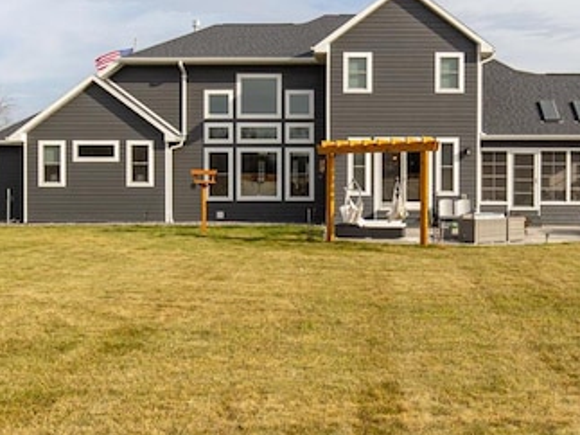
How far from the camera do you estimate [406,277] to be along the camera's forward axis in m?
11.3

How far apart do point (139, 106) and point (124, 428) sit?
17.7 metres

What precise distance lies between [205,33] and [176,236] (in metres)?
10.1

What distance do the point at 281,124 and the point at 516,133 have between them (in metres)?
8.13

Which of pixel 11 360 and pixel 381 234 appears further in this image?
pixel 381 234

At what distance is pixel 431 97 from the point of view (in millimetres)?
19877

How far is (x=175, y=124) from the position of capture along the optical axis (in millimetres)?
22458

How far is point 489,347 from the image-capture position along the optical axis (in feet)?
22.5

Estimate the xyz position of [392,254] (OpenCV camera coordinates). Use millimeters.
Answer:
(2299, 809, 14170)

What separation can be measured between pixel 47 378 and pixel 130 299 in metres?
3.46

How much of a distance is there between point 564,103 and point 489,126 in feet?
11.6

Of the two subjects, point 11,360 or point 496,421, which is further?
point 11,360

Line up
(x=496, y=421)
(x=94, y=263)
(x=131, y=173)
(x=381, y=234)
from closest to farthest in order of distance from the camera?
(x=496, y=421), (x=94, y=263), (x=381, y=234), (x=131, y=173)

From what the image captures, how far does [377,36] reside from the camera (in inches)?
781

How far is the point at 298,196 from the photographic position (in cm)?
2217

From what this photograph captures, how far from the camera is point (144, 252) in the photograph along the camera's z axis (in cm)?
1455

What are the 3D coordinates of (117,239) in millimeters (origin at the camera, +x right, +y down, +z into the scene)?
(-4286, 520, 16867)

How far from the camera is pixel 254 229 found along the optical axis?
1955cm

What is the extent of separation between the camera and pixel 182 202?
22313 mm

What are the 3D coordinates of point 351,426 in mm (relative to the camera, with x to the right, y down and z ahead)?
(472, 1557, 4907)

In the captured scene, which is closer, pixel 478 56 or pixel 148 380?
pixel 148 380

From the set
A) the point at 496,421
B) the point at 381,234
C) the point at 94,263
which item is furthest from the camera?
the point at 381,234

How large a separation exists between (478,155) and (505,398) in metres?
15.5
